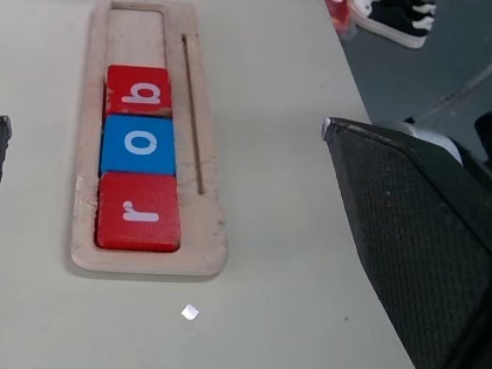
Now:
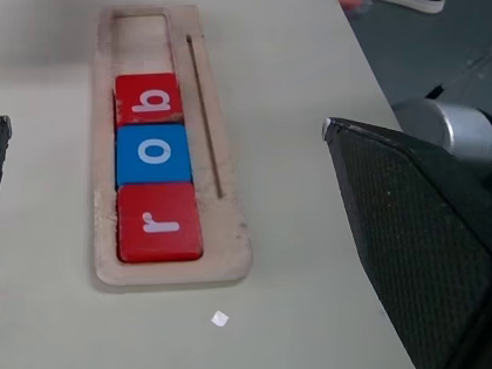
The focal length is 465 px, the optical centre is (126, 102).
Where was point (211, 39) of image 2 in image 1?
[205, 40]
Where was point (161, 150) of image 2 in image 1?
[147, 142]
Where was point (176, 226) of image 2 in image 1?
[155, 217]
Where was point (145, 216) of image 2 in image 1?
[126, 204]
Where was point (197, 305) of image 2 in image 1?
[171, 298]
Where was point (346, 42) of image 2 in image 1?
[335, 59]
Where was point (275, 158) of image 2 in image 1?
[258, 162]
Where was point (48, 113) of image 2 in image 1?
[37, 94]
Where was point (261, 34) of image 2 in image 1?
[255, 42]
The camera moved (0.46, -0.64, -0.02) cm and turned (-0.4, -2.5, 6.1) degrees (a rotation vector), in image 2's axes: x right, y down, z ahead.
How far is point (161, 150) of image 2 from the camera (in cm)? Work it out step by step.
Match in image 1: (147, 142)
Lens distortion: small
With the camera's turn undone = (147, 142) rotated by (0.4, 2.5, -6.1) degrees = (171, 135)
Shift in y = 135 - 150 = -15 px
Pixels from centre = 135 - 102 = 33 px
Depth = (focal length · move down - pixels from centre · move ahead) / shift = (465 · (-0.64) - 33 · (-0.02)) / (-15) = (-297.6 - (-0.66)) / (-15) = -296.94 / (-15) = 19.8 cm
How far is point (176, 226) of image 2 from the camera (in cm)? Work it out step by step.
Match in image 1: (155, 217)
Lens distortion: small
With the camera's turn undone = (155, 217) rotated by (0.4, 2.5, -6.1) degrees = (187, 209)
Shift in y = 209 - 226 = -17 px
Pixels from centre = 209 - 102 = 107 px
Depth = (focal length · move down - pixels from centre · move ahead) / shift = (465 · (-0.64) - 107 · (-0.02)) / (-17) = (-297.6 - (-2.14)) / (-17) = -295.46 / (-17) = 17.4 cm
